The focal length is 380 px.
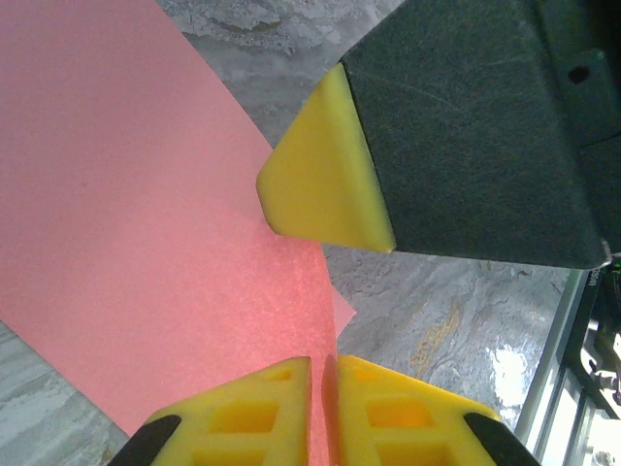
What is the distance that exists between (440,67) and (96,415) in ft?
0.461

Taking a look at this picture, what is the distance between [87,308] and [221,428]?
0.295 ft

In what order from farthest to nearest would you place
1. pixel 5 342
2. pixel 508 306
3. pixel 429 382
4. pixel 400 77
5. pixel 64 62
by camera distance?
pixel 508 306 > pixel 429 382 > pixel 64 62 > pixel 5 342 > pixel 400 77

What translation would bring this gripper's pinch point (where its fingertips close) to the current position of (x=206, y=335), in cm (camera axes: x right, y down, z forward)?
(-4.4, 0.5, 5.6)

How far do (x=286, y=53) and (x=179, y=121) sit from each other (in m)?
0.075

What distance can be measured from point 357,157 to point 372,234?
14 millimetres

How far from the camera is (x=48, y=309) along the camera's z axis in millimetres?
123

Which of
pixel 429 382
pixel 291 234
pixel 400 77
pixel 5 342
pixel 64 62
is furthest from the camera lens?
pixel 429 382

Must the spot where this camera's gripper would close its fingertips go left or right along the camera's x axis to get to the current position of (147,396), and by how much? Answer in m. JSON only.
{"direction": "left", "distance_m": 0.060}

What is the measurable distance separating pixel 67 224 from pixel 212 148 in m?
0.065

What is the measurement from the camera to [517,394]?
0.237m

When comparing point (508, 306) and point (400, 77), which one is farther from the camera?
point (508, 306)

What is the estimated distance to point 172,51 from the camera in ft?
0.548

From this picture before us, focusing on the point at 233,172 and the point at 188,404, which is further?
the point at 233,172

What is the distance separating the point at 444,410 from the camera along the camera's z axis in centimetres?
6.4

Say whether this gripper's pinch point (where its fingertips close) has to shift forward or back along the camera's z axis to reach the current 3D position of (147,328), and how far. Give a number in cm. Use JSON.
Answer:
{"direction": "forward", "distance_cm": 4.5}

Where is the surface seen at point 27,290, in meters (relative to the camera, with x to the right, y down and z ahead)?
(-0.093, 0.018, 0.121)

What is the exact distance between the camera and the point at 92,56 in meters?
0.149

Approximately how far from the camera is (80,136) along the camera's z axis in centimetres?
14.0

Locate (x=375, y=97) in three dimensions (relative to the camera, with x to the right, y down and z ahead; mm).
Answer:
(11, -24, 67)

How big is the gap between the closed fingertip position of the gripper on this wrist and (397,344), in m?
0.113

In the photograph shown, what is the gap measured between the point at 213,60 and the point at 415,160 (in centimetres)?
14.5

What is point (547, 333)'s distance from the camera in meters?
0.270

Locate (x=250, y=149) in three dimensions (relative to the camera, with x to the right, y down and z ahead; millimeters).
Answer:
(-30, -39, 177)

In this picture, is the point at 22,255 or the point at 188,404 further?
the point at 22,255

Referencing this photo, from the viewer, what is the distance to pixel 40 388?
0.117 meters

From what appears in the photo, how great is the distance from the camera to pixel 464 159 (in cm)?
6.4
